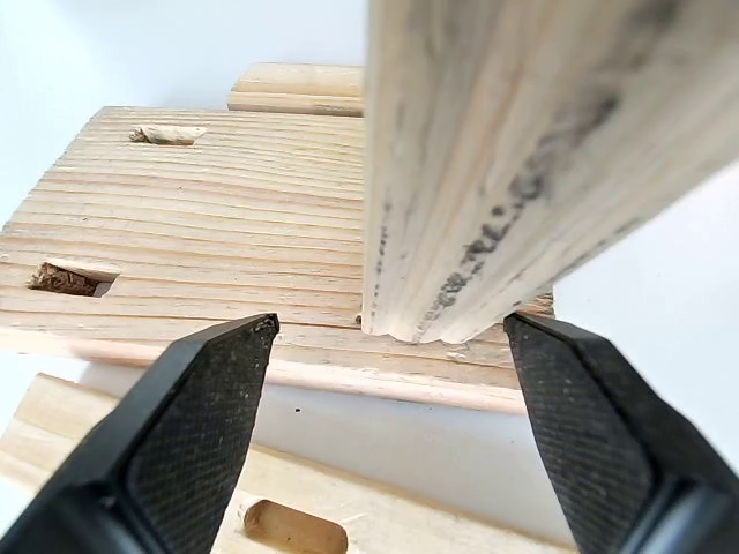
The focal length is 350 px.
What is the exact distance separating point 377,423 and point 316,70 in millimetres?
213

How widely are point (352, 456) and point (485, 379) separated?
5.4 cm

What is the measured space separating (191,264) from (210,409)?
0.091 metres

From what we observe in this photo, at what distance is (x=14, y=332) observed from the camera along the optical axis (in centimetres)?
13.0

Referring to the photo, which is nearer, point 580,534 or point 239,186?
point 580,534

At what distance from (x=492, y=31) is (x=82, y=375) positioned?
18.2 cm

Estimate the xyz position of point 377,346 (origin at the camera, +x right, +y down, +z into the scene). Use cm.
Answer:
(-0.1, 1.6, 11.9)

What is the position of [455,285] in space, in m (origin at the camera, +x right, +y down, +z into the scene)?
(0.017, -0.003, 0.079)

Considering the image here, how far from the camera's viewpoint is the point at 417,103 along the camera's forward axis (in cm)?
4.6

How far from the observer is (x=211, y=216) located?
0.152 m

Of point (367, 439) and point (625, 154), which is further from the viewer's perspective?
point (367, 439)

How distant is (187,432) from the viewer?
0.060 m

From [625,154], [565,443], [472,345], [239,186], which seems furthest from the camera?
[239,186]

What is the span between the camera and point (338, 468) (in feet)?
0.399

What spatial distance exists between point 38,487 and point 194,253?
0.101m

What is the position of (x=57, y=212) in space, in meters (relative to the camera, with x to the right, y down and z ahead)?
(-0.143, -0.038, 0.154)

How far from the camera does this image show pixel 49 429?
0.133 meters

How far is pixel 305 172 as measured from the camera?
0.167 m

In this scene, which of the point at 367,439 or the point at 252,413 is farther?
the point at 367,439

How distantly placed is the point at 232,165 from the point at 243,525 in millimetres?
152

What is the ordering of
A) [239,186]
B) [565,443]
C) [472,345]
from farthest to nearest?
1. [239,186]
2. [472,345]
3. [565,443]

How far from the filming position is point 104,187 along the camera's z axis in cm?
16.3

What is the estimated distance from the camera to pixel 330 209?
15.4 centimetres
